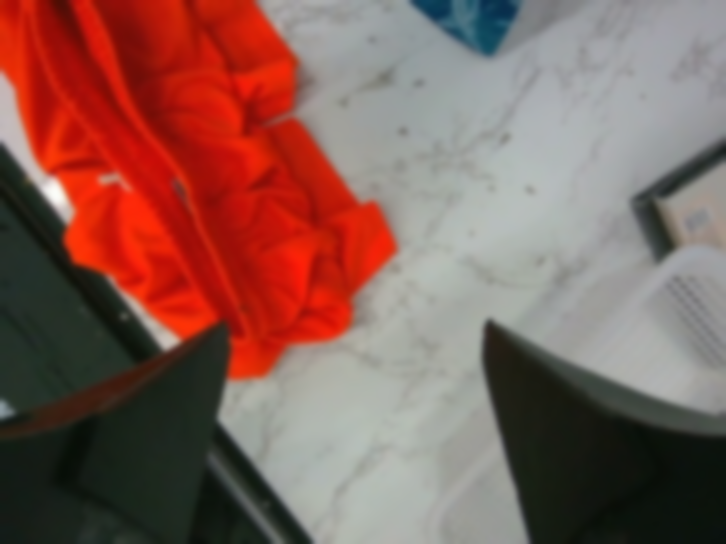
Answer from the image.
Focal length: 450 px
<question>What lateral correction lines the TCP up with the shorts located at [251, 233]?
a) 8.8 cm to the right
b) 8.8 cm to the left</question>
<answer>b</answer>
